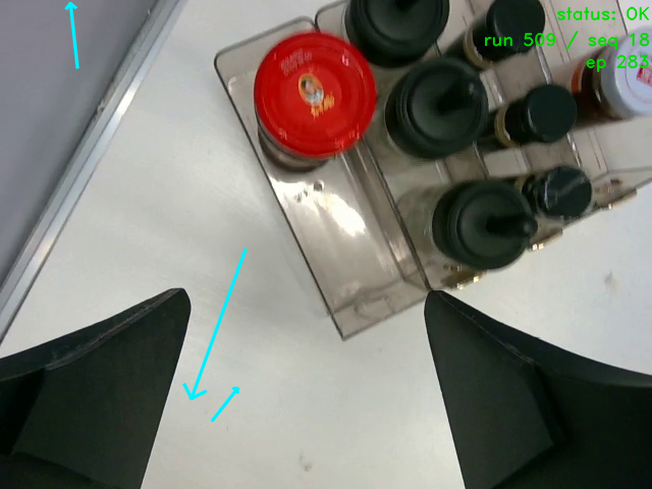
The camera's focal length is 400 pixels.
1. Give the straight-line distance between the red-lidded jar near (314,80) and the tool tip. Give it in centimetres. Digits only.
12.2
